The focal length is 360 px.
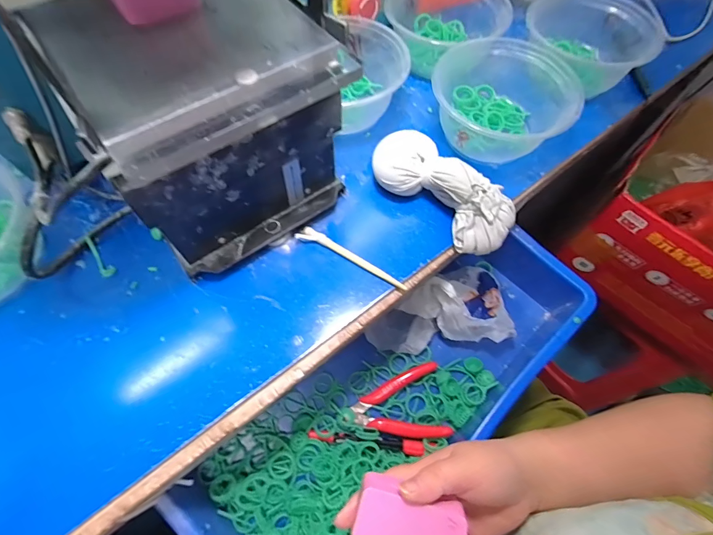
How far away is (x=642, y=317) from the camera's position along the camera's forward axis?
571mm

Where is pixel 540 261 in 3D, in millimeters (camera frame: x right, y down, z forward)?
(205, -7, 405)

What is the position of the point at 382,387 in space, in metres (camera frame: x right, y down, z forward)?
(0.029, 0.134, 0.403)

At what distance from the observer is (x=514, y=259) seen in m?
0.433

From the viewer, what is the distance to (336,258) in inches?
12.61

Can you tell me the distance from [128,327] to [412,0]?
0.471m

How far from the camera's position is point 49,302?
11.76 inches

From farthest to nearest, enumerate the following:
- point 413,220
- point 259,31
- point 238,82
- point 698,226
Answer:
point 698,226 > point 413,220 > point 259,31 > point 238,82

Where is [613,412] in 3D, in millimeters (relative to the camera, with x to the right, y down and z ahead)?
(211, 119, 299)

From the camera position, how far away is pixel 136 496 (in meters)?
0.242

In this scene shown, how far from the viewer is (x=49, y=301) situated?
29.8 centimetres

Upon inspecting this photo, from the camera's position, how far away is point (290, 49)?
20.6 centimetres

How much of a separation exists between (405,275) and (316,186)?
11.3cm

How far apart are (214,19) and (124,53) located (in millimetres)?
55

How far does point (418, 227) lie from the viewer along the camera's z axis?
0.335 meters

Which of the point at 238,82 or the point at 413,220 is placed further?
the point at 413,220

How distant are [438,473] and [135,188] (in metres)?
0.261

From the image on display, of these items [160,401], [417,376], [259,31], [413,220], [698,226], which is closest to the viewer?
[259,31]

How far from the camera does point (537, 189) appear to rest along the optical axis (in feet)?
1.241

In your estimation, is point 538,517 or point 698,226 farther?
point 698,226

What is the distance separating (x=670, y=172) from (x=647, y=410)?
43.0 centimetres

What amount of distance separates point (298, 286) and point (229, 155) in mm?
119

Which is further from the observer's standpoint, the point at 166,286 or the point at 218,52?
the point at 166,286
